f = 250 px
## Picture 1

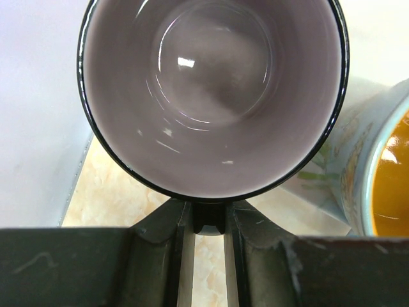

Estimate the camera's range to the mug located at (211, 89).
Approx. 13.2 cm.
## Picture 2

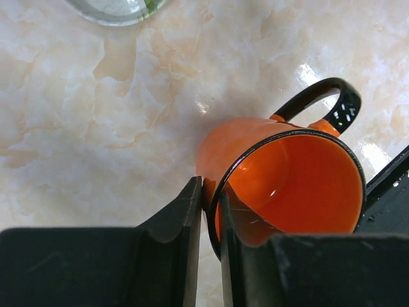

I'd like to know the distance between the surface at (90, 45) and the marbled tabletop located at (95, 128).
Approx. 6.4 cm.
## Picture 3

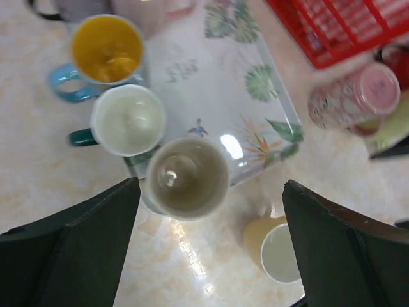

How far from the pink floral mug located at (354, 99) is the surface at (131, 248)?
Approx. 41.1 cm.
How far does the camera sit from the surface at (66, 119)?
Approx. 38.2 cm.
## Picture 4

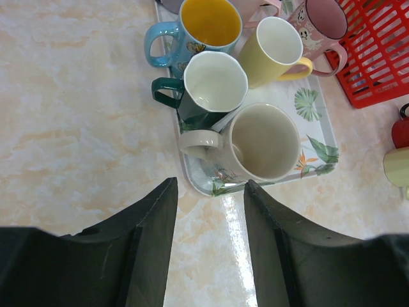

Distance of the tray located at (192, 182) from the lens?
Approx. 38.6 cm.
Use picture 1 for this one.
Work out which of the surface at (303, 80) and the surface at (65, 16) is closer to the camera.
The surface at (303, 80).
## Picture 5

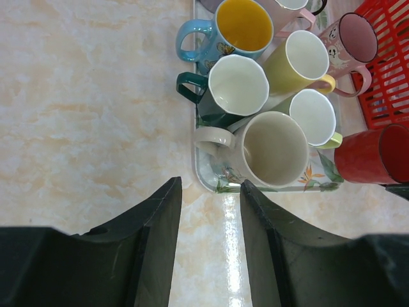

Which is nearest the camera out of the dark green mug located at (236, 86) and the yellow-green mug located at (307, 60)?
The dark green mug.
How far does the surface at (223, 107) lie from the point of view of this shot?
Approx. 31.0 cm.
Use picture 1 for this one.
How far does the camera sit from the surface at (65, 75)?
Approx. 20.3 cm.
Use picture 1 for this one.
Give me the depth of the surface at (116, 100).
Approx. 10.2 cm.
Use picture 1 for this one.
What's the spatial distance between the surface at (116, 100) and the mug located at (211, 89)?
Approx. 5.1 cm.
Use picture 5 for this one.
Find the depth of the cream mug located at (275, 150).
Approx. 35.3 cm.
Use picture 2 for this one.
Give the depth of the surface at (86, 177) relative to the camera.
Approx. 21.3 cm.
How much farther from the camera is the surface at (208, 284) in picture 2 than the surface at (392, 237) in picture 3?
18.5 cm.
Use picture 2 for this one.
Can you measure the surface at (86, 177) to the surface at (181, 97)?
Approx. 10.7 cm.
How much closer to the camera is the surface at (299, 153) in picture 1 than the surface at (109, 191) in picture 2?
12.7 cm.
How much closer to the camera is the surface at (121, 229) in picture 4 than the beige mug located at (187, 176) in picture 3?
32.4 cm.
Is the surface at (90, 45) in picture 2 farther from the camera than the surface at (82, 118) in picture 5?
Nope.
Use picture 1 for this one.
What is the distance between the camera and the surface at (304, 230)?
Approx. 18.5 cm.
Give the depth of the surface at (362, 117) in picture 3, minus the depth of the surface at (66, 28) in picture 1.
20.2 cm.
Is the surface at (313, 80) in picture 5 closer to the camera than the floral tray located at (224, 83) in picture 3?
Yep.
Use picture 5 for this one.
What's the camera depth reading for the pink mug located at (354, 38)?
Approx. 39.5 cm.
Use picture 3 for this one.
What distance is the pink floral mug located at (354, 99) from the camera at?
Approx. 37.2 cm.
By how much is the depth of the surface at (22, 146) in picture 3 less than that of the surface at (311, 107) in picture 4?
13.5 cm.
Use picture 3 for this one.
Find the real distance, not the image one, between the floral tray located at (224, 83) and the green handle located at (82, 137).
Approx. 25.2 cm.
